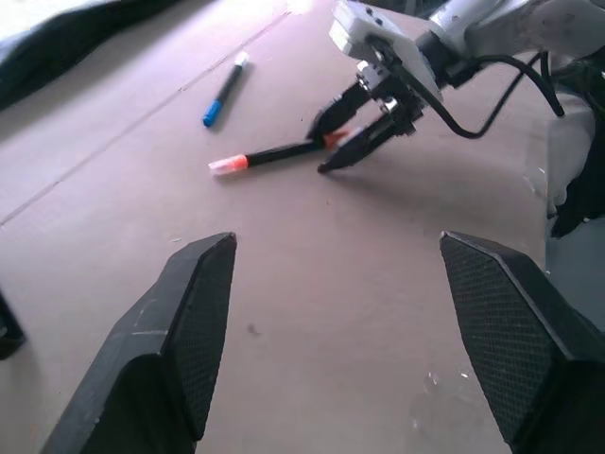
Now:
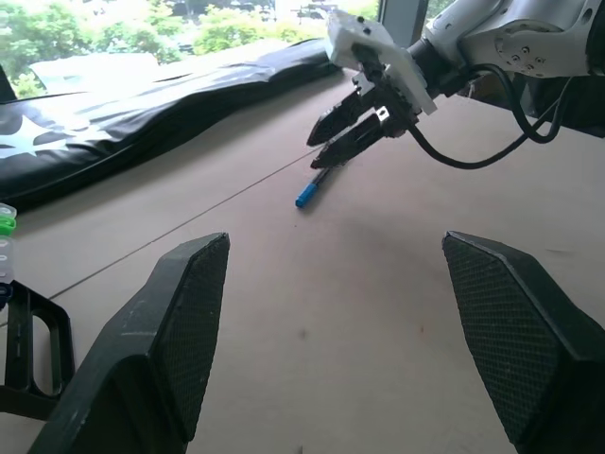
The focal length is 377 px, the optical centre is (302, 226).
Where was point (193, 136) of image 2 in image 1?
[72, 67]
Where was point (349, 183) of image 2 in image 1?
[251, 97]
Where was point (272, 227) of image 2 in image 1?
[183, 148]
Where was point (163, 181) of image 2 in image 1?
[50, 118]
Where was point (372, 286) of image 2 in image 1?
[288, 185]
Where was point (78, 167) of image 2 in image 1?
out of view
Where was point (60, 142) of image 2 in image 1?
out of view
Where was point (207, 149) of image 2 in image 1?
[93, 80]
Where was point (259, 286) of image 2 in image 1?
[182, 202]
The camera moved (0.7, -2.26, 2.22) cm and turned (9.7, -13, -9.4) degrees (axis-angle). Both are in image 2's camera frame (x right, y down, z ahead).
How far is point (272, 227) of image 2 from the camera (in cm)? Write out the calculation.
Match in image 1: (183, 148)
Lens distortion: small
Corrected for the turn = (183, 148) rotated by (-9.7, 13, 9.4) degrees = (282, 204)
Shift in y = 204 − 227 = -23 px
Pixels from centre = 204 − 226 = -22 px
Depth = (focal length × move down − pixels from centre × move ahead) ÷ shift = (377 × (-2.26) − (-22) × 2.22) ÷ (-23) = (-852.02 − (-48.84)) ÷ (-23) = -803.18 ÷ (-23) = 34.9 cm
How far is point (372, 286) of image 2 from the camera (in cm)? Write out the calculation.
Match in image 1: (288, 185)
Lens distortion: small
Corrected for the turn = (288, 185) rotated by (-9.7, 13, 9.4) degrees = (376, 254)
Shift in y = 254 − 286 = -32 px
Pixels from centre = 254 − 226 = 28 px
Depth = (focal length × move down − pixels from centre × move ahead) ÷ shift = (377 × (-2.26) − 28 × 2.22) ÷ (-32) = (-852.02 − 62.16) ÷ (-32) = -914.18 ÷ (-32) = 28.6 cm
